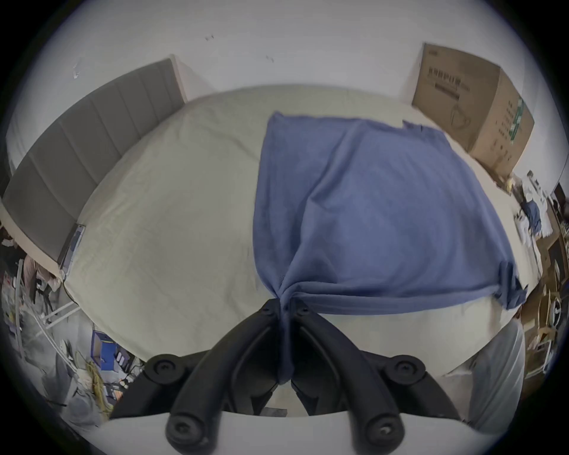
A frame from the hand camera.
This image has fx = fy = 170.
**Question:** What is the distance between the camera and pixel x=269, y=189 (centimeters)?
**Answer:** approximately 23.4 cm

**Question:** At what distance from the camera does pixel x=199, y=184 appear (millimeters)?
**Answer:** approximately 263 mm

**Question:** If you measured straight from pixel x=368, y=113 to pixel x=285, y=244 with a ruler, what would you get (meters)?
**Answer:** approximately 0.563 m

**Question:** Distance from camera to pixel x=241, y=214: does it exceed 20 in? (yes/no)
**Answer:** no

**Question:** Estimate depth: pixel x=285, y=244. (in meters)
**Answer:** approximately 0.185 m

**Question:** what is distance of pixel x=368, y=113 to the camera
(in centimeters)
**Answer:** approximately 44.3 cm

